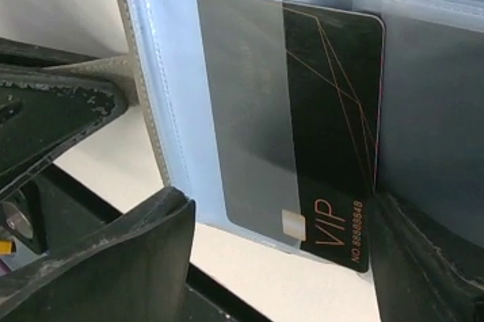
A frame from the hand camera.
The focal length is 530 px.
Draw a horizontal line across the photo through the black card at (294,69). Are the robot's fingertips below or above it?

below

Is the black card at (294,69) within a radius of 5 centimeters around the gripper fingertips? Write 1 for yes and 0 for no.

1

